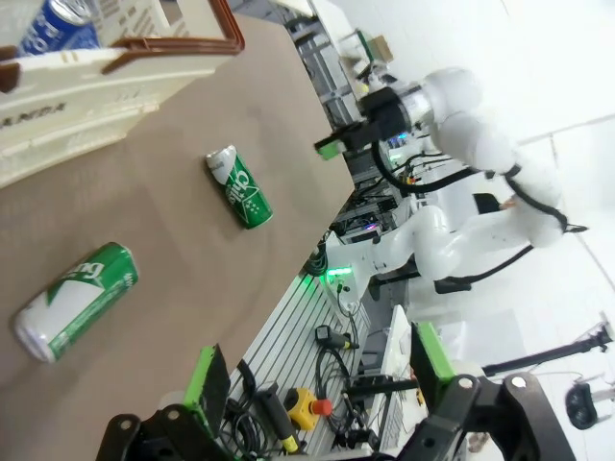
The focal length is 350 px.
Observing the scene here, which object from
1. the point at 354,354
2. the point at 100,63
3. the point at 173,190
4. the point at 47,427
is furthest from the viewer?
the point at 354,354

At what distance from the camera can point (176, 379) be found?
37.4 centimetres

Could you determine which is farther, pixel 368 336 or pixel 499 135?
pixel 368 336

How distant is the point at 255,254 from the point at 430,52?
3954 millimetres

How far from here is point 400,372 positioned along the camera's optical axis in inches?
45.79

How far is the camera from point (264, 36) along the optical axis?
83.7 cm

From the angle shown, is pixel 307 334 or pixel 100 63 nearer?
pixel 100 63

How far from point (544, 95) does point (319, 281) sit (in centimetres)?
387.7

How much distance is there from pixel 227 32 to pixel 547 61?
427.6 cm

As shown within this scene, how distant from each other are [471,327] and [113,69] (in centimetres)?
151.2

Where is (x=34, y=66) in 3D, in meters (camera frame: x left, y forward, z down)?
(0.132, 0.116, -0.082)

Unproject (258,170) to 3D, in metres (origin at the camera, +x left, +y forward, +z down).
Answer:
(0.095, 0.661, -0.127)

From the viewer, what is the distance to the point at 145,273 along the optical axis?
0.38m

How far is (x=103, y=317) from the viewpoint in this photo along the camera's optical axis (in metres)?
0.32

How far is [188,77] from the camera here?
29.1 cm

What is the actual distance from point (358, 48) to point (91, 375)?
3323 millimetres

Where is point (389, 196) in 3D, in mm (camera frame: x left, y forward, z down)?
(-694, 2909, -339)

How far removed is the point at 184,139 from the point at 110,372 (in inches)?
13.61

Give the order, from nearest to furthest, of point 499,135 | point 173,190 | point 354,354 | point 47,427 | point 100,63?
point 100,63 → point 47,427 → point 173,190 → point 499,135 → point 354,354

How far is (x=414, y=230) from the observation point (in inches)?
38.85

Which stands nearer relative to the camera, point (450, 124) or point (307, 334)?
point (450, 124)

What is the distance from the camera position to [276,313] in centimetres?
82.7

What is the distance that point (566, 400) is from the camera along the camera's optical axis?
87.4 centimetres
